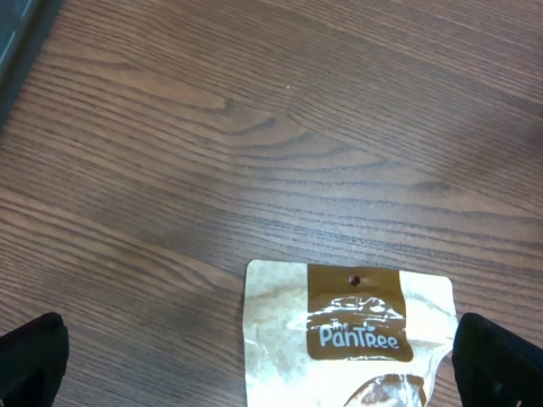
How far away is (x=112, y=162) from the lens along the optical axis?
0.27 m

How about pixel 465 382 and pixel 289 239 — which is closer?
pixel 465 382

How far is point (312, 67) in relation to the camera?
29.3 centimetres

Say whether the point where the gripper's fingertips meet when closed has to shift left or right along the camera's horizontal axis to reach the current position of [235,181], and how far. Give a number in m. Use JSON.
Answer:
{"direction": "left", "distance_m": 0.022}

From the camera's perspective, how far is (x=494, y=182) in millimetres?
298

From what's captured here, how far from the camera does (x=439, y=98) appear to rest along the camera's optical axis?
301 mm

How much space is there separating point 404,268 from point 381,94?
0.14 metres

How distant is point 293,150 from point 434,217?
0.397ft

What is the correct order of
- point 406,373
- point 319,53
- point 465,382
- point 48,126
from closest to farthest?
point 465,382
point 406,373
point 48,126
point 319,53

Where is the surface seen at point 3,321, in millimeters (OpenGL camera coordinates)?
(-188, -83, -246)

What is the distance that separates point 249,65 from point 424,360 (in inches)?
9.73

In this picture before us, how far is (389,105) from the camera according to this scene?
0.30 m

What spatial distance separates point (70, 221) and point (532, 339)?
35.7 centimetres

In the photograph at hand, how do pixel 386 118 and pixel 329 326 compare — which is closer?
pixel 329 326

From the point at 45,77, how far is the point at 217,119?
0.13m

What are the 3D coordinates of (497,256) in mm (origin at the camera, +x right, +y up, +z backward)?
(174, -41, -291)

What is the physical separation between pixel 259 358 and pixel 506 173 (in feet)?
0.79

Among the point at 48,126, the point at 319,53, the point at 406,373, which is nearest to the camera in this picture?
the point at 406,373

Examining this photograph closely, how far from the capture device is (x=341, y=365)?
0.24 metres

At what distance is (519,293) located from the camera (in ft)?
0.95

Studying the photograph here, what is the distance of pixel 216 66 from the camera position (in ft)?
0.94

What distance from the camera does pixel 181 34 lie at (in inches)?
11.23

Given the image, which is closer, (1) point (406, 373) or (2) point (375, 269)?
(1) point (406, 373)

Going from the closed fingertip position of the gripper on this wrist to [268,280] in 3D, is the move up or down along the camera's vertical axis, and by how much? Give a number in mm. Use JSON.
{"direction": "down", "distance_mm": 22}

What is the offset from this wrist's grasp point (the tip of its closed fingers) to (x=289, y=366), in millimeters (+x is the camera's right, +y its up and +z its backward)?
(17, -74, -148)

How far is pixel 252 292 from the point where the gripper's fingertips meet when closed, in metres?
0.17

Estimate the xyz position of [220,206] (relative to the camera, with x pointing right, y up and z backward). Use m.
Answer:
(-0.039, -0.002, -0.272)
